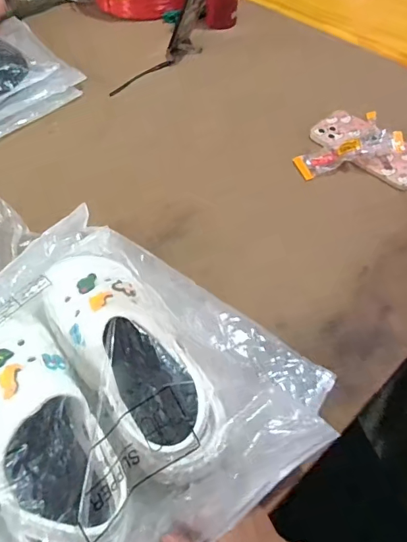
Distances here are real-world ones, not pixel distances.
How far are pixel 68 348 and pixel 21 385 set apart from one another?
5.0 centimetres

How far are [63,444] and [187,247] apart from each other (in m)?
0.302

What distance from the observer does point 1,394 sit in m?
0.387

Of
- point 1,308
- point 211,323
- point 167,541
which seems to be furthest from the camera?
point 211,323

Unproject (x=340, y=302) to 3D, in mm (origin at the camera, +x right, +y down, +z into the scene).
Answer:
(157, 33, 543)

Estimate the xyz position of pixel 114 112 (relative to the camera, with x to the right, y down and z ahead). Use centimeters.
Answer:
(-15.4, -27.6, 71.3)

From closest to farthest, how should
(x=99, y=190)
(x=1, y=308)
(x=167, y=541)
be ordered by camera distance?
(x=167, y=541) → (x=1, y=308) → (x=99, y=190)

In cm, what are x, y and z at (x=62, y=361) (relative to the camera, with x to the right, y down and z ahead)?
(-12.9, 7.9, 39.7)

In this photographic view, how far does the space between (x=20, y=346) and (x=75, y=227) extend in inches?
7.61

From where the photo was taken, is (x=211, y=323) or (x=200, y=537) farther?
(x=211, y=323)

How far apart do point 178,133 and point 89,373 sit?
1.454 ft

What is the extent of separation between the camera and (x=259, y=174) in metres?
0.633

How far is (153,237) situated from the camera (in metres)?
0.581

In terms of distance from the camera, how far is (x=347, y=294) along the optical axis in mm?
546

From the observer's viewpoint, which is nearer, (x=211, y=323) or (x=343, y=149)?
(x=211, y=323)

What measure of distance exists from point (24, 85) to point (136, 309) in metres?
0.499

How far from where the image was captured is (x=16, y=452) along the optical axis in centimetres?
35.3

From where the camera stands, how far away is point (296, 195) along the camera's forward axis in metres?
0.619

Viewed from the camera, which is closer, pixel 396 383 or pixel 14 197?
pixel 14 197

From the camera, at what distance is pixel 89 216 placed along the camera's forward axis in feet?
1.892

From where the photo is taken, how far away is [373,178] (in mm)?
619

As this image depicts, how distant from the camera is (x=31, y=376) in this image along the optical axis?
0.393 metres

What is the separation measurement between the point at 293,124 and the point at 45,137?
399 mm
